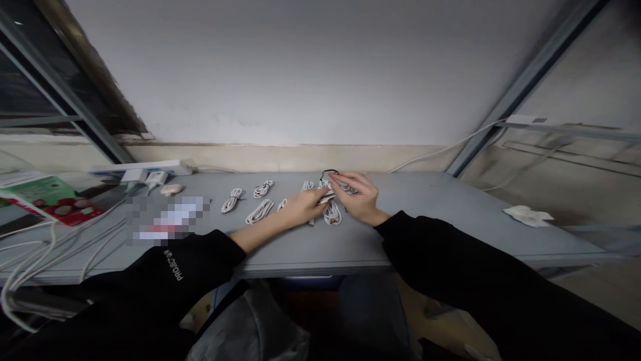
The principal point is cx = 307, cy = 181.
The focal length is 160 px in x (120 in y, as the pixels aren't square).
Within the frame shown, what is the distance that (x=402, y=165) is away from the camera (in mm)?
593

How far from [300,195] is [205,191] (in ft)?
1.075

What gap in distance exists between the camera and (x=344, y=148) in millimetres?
530

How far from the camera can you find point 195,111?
17.64 inches

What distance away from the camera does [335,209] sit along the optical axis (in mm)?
374

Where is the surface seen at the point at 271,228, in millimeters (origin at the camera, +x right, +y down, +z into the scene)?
(-59, 101, 257)

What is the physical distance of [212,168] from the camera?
0.555 meters

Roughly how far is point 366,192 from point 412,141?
17.25 inches

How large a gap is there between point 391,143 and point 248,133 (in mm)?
473

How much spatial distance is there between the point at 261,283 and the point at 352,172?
476mm

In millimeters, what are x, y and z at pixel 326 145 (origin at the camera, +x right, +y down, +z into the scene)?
(62, -154, 517)

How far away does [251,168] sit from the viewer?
55.6cm

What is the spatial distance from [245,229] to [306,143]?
0.377m

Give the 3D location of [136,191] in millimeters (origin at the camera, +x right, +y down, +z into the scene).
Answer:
(-465, 39, 428)

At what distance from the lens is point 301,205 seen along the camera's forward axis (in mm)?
278

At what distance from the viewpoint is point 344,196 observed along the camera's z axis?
0.881 feet

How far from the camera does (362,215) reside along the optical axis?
0.272 meters

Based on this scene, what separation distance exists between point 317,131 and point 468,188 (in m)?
0.547
